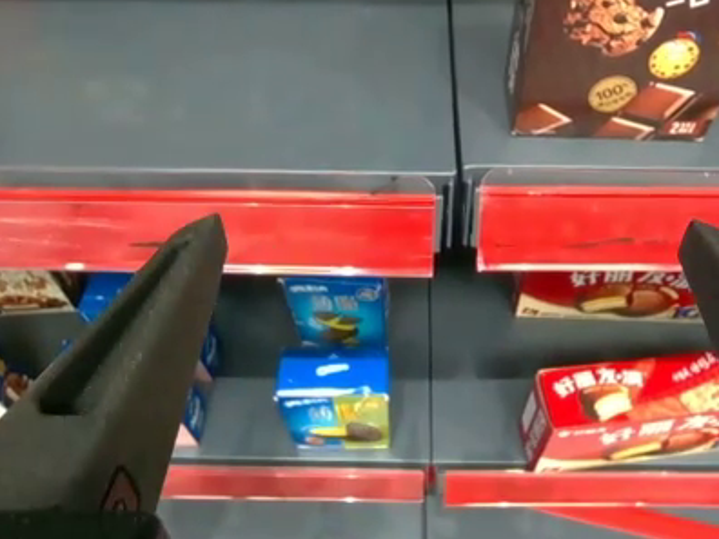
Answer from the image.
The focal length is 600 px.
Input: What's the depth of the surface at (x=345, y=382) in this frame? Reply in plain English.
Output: Roughly 52.7 cm from the viewpoint.
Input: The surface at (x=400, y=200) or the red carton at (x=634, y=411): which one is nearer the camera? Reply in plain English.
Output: The surface at (x=400, y=200) is closer to the camera.
